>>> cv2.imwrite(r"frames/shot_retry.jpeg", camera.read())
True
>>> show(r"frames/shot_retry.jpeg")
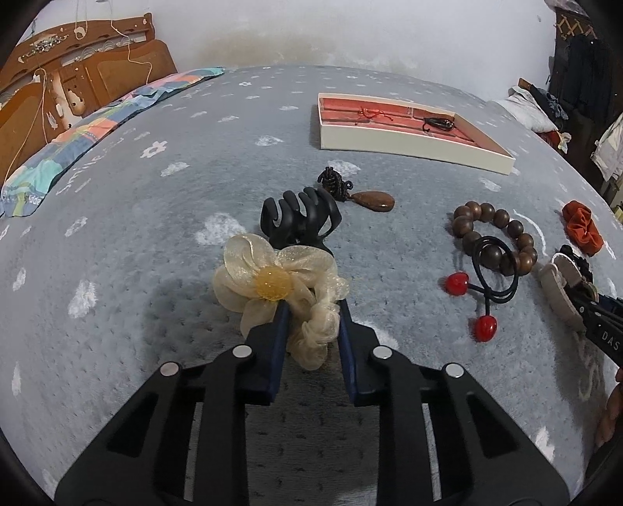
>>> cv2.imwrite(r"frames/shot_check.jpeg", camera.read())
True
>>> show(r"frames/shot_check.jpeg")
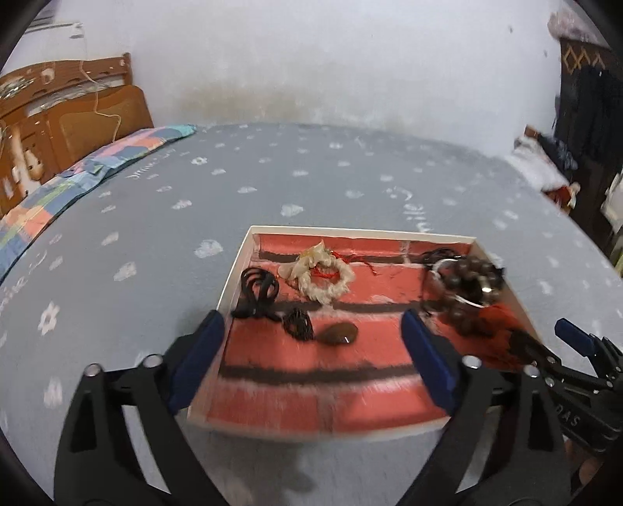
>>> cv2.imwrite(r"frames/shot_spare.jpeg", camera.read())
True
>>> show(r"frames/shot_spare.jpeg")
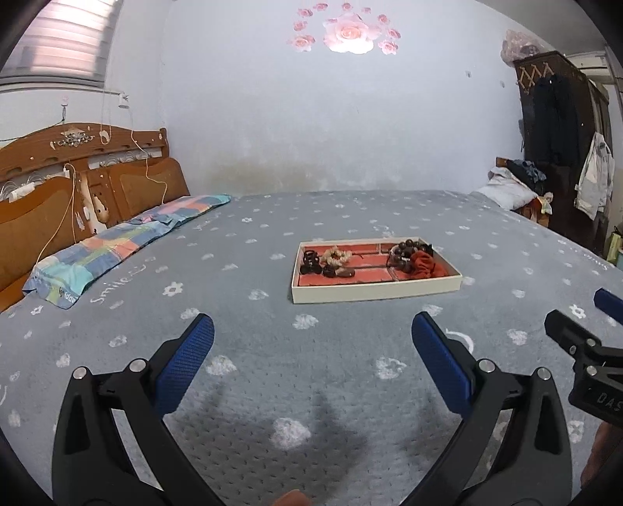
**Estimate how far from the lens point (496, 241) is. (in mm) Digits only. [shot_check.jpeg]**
359

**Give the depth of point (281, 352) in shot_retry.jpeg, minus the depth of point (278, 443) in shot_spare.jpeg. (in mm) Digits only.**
-89

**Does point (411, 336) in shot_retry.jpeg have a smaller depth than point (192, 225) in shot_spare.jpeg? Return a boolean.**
True

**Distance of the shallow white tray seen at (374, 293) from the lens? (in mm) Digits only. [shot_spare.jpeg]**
408

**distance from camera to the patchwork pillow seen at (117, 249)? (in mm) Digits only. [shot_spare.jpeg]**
619

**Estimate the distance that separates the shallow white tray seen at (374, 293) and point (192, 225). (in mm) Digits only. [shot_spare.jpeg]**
908

